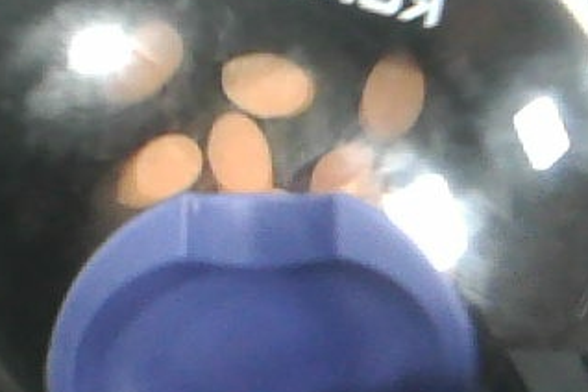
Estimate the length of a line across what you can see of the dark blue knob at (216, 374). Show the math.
Physical size ≈ 6.1 cm
Opposite edges: (48, 369), (473, 383)
Size in the image = √((473 − 48)² + (383 − 369)²) = 425 px
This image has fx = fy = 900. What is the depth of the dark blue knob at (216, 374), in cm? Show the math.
Distance = focal length × physical size ÷ size in the image = 900 × 6.1 ÷ 425 = 12.9 cm
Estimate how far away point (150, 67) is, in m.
0.251
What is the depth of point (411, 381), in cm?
13.3
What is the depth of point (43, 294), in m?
0.260
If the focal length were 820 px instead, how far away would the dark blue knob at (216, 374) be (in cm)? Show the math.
Distance = focal length × physical size ÷ size in the image = 820 × 6.1 ÷ 425 = 11.8 cm
